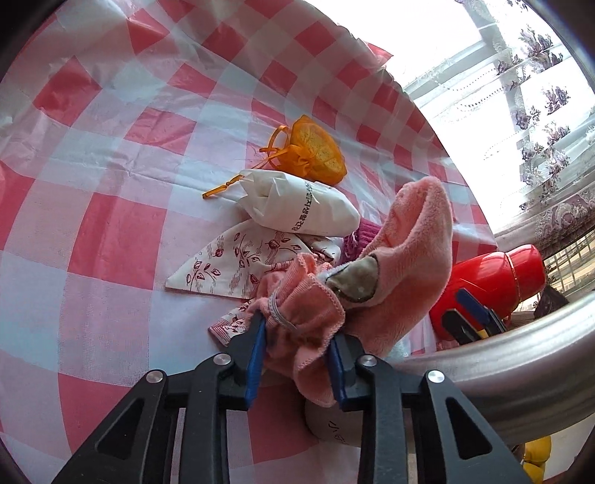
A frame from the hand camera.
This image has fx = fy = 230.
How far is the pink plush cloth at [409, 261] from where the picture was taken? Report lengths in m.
around 0.090 meters
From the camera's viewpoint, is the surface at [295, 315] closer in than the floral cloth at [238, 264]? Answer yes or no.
yes
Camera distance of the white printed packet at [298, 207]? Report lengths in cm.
around 14.5 centimeters
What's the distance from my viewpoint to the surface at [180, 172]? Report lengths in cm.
around 14.8 centimeters
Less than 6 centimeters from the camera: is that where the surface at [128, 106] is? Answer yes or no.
no
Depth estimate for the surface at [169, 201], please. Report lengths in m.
around 0.135 meters
